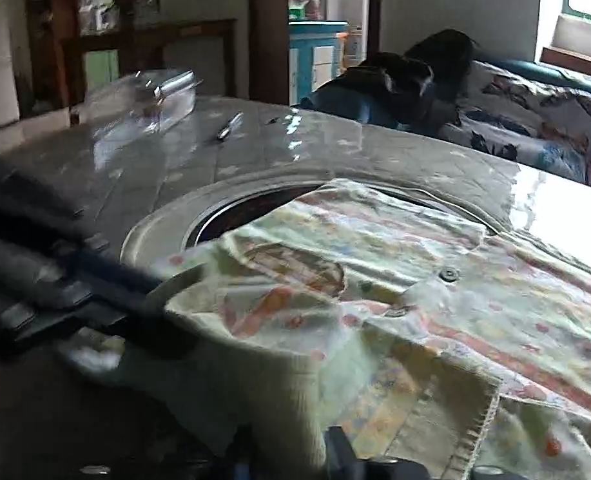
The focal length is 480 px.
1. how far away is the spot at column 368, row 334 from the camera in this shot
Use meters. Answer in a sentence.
The distance from the camera to the spot at column 368, row 334 is 0.24 metres.
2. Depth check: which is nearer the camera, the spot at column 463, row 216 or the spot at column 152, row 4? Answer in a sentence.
When the spot at column 463, row 216 and the spot at column 152, row 4 are compared by distance to the camera, the closer is the spot at column 463, row 216.
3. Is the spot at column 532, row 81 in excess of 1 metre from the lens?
Yes
